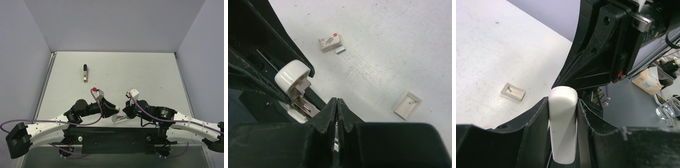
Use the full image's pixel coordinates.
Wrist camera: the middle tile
**What's the biggest dimension of the small tan tray at x=407, y=105 (metres)?**
0.055 meters

**Could a parallel gripper set to 0.07 meters close around the small tan tray at x=407, y=105?**
yes

**The small tan tray at x=407, y=105 or the short staple strip at x=340, y=50: which one is farther away from the camera?**
the short staple strip

